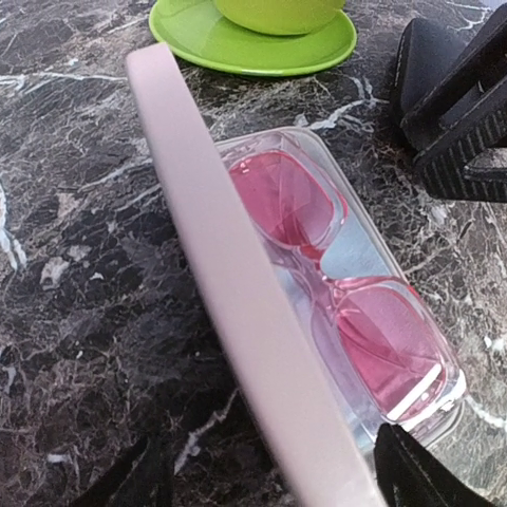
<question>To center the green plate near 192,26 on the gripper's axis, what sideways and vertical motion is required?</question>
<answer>5.7 centimetres to the left; 14.7 centimetres up</answer>
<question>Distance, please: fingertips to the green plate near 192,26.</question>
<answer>26.1 centimetres</answer>
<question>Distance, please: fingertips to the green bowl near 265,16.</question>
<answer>23.4 centimetres</answer>
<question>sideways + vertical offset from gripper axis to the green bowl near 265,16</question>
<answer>0.4 centimetres to the left; 14.7 centimetres up</answer>
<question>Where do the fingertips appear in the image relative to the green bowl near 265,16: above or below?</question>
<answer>below</answer>
